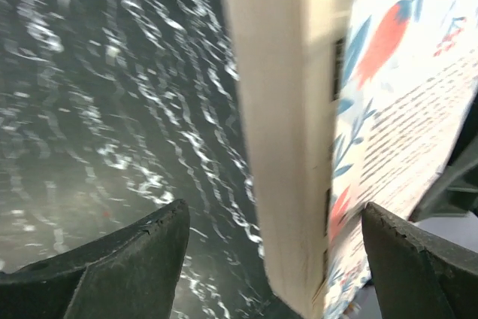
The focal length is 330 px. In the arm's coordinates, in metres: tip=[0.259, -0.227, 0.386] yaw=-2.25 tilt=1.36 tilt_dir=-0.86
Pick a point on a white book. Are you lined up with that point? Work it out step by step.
White book: pixel (350, 138)
Going straight down, the gripper lands at: (274, 205)
Gap right in the picture ≈ -0.015 m (measured in the arm's xy plane; from this camera angle, the point appears right of the landing spot)
Gap up in the picture ≈ 0.007 m
Picture right, in the arm's axes = (cos(yaw), sin(yaw)) = (cos(-2.25), sin(-2.25)) = (-0.628, -0.778)
Picture up, in the arm's axes = (-sin(yaw), cos(yaw)) = (0.778, -0.628)
Move = gap right × picture right + gap up × picture up = -0.015 × (-0.628, -0.778) + 0.007 × (0.778, -0.628) = (0.015, 0.007) m
Goal = tip + move = (0.259, -0.227) + (0.015, 0.007) = (0.274, -0.220) m
Distance to move = √(0.015² + 0.007²) = 0.017 m
Lined up (within 0.02 m)? 0.017 < 0.02, so yes
